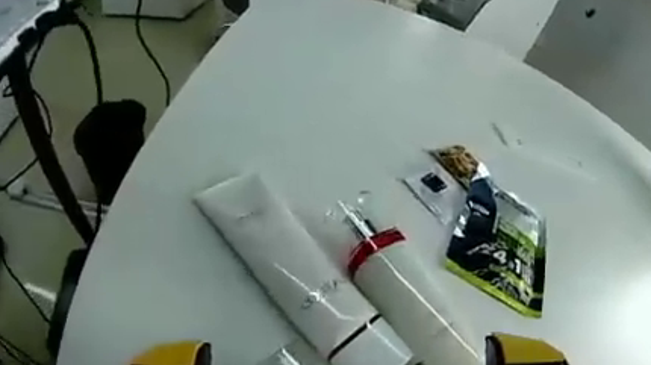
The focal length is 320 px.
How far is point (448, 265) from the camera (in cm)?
26.1
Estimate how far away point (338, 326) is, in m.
0.174
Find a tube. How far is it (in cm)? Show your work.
Pixel: (295, 271)
Endpoints: (276, 304), (329, 258)
Apparent span = sqrt((329 - 276)**2 + (304 - 258)**2) = 70 px
Physical span ~ 4.6 cm
Depth = focal length * physical span / apparent span = 320 * 4.6 / 70 = 21.0 cm
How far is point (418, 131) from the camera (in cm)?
38.5
